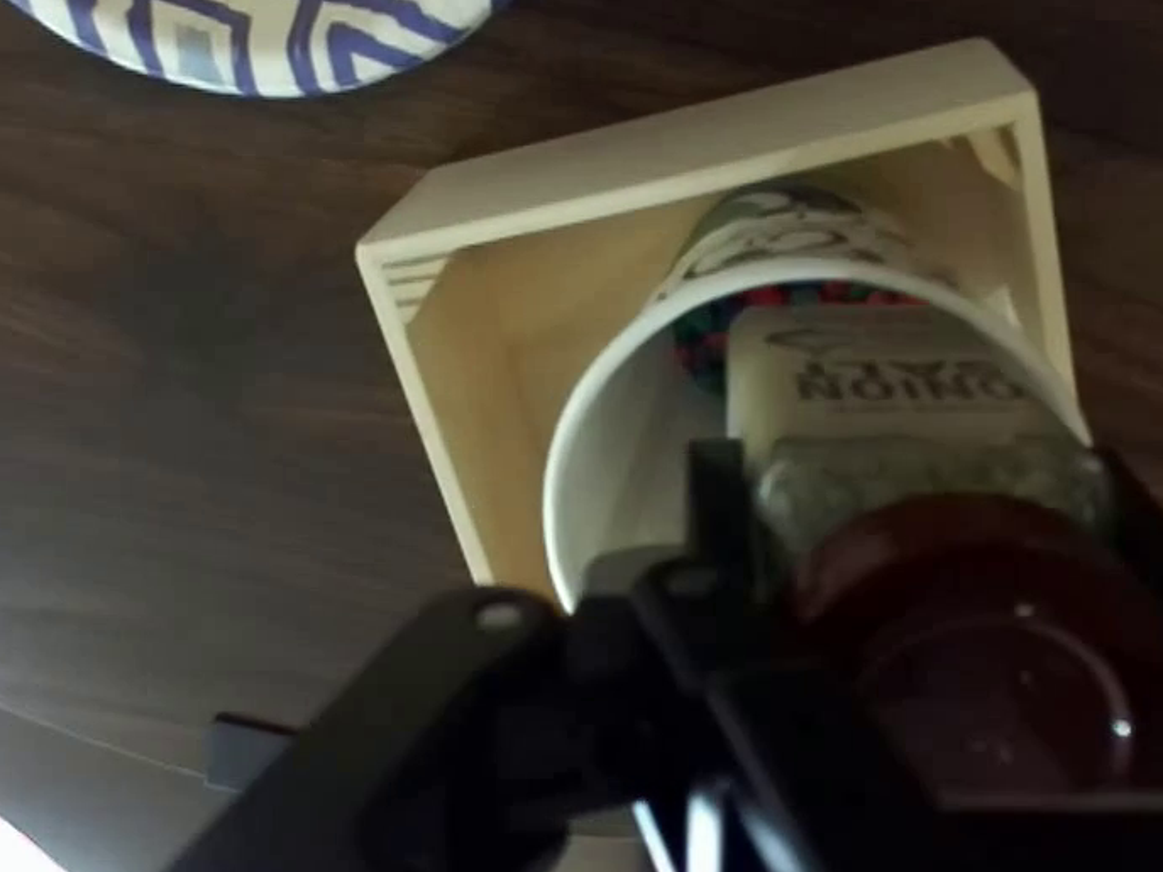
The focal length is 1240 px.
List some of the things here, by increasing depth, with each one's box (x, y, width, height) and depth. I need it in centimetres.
1. white paper cup: [542, 179, 547, 429], 21.3 cm
2. wooden box: [357, 41, 716, 552], 30.1 cm

